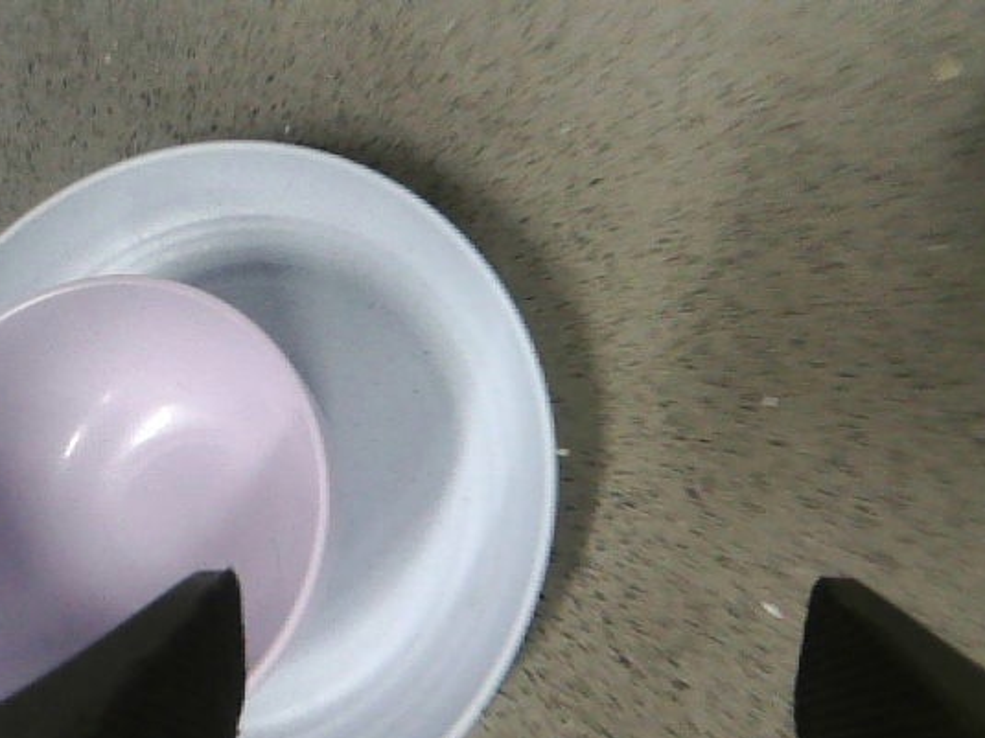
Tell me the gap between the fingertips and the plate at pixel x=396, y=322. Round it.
0.20 m

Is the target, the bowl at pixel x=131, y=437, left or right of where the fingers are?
left

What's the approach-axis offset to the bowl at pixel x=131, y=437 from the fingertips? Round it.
0.18 m

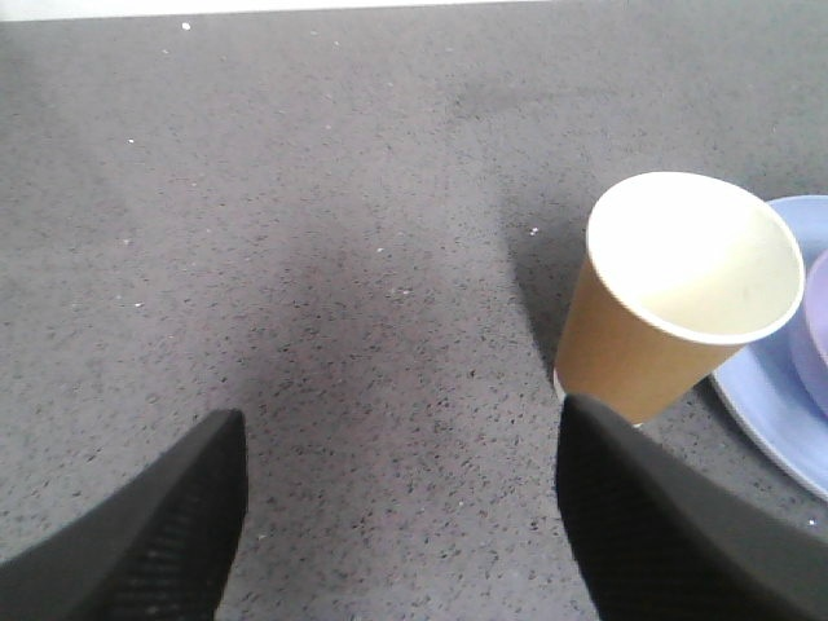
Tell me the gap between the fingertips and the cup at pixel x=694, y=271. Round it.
0.24 m

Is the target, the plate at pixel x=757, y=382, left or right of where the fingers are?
right

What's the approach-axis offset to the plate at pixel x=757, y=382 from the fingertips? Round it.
0.21 m

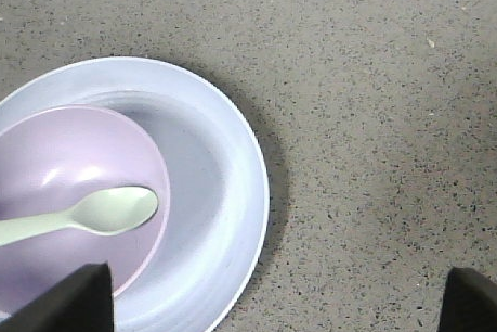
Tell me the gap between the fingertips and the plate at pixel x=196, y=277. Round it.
0.24 m

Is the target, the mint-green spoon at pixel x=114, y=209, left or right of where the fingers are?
left

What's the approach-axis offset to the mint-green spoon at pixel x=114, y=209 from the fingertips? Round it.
0.23 m

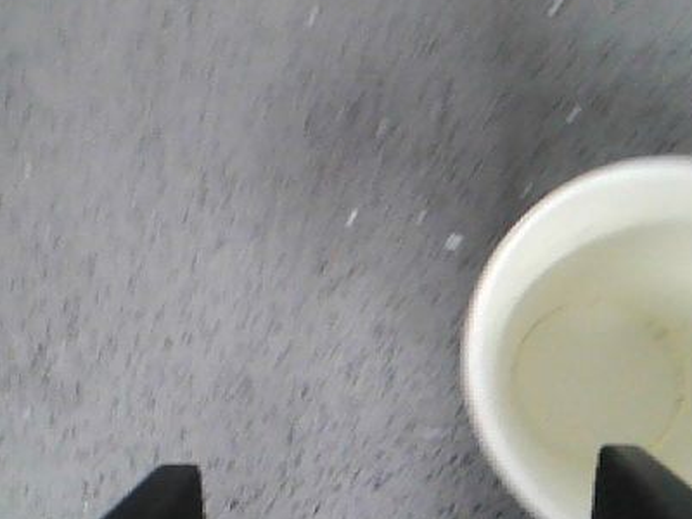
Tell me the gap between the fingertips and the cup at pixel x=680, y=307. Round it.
0.18 m

